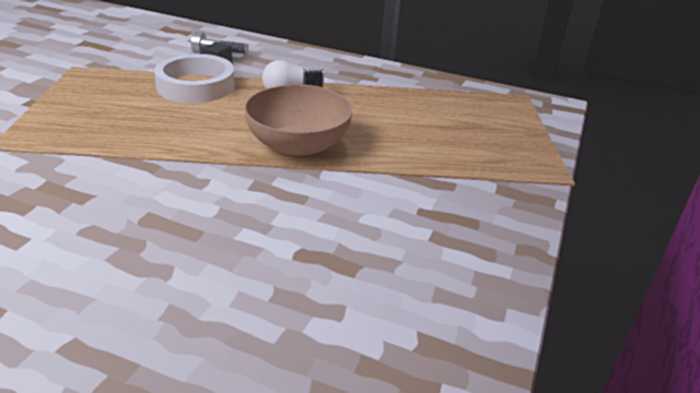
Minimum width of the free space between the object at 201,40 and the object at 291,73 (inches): 4.0
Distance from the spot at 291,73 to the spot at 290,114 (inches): 2.8
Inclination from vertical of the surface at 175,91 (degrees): 0
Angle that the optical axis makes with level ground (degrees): 34
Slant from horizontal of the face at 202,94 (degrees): 90
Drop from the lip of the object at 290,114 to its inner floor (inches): 1.5
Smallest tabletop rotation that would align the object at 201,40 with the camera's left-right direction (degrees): 10
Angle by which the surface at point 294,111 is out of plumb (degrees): 41
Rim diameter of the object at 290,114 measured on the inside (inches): 4.4
